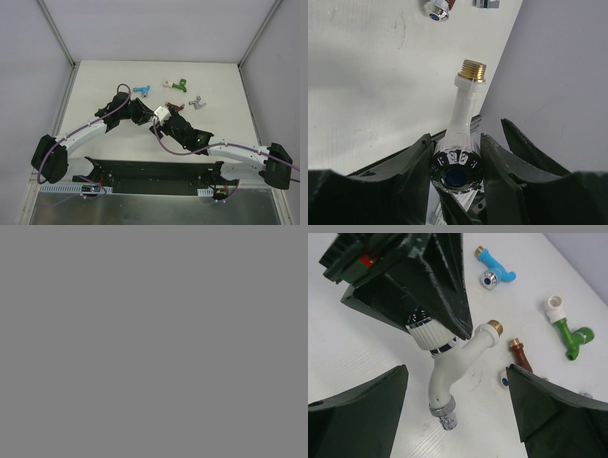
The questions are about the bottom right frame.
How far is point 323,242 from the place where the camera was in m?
0.321

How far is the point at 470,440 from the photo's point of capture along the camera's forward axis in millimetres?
300

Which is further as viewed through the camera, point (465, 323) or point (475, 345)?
point (475, 345)

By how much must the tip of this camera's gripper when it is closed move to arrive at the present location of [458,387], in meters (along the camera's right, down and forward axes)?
(0.001, 0.053, 0.171)

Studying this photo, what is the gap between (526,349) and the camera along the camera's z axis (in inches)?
15.39

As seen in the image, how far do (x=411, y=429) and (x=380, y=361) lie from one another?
0.118 m

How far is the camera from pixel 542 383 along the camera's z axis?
99mm

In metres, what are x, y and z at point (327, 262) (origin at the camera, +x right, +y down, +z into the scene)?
(-0.079, -0.051, 0.109)

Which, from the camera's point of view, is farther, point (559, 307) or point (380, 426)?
point (559, 307)

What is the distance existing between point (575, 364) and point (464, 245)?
0.381m

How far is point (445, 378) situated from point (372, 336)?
0.201 metres

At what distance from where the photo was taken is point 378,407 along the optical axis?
3.78 inches

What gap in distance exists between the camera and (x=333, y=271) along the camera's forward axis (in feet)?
0.353

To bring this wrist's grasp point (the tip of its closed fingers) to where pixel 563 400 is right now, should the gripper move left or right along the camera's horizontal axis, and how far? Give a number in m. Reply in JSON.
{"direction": "right", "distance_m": 0.045}

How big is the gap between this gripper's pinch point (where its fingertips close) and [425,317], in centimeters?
4.8

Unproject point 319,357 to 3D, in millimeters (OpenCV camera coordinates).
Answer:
(-206, 15, 268)

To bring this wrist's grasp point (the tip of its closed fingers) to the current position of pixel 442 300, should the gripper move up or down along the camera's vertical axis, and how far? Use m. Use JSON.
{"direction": "up", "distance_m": 0.047}

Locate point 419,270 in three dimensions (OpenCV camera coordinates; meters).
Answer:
(-0.020, -0.040, 0.093)

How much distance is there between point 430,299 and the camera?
0.111 m

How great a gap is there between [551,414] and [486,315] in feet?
1.058

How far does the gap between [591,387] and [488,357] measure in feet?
0.872

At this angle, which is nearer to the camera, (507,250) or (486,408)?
(486,408)

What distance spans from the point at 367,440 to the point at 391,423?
0.030 metres

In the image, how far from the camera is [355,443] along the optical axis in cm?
7.6

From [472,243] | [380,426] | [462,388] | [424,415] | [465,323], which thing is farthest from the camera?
[472,243]

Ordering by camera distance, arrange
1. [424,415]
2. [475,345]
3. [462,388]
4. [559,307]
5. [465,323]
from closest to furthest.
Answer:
[465,323] → [475,345] → [424,415] → [462,388] → [559,307]

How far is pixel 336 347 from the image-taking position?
0.279 meters
